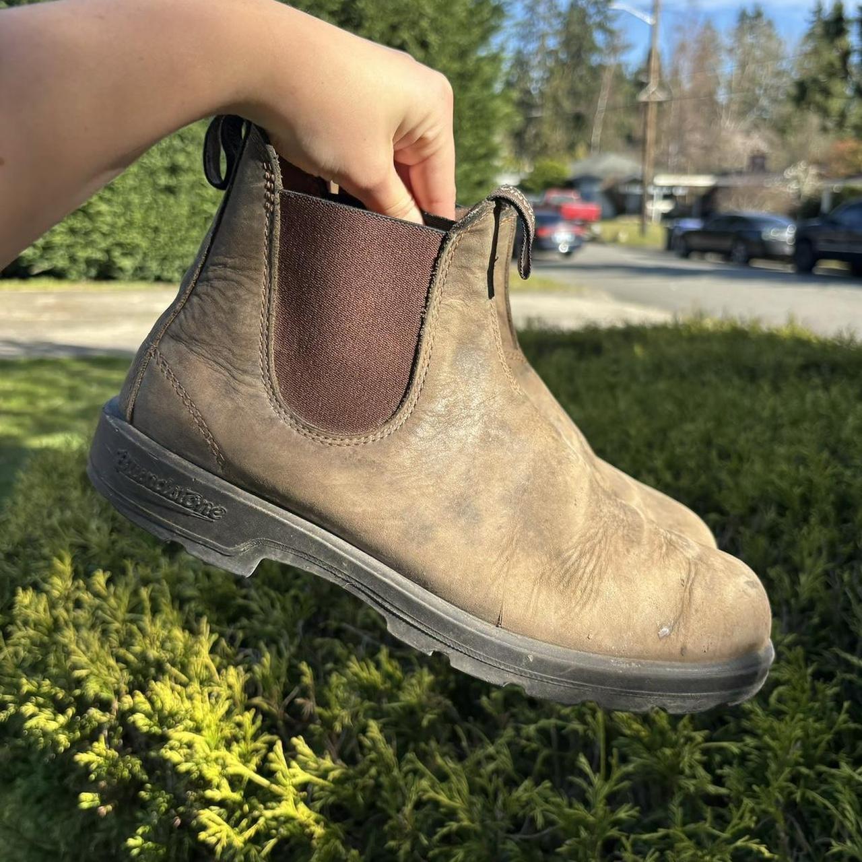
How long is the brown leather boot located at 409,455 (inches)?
11.0 inches

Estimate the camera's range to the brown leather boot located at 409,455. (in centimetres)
49.8 centimetres

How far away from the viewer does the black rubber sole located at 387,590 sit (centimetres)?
50.0 centimetres

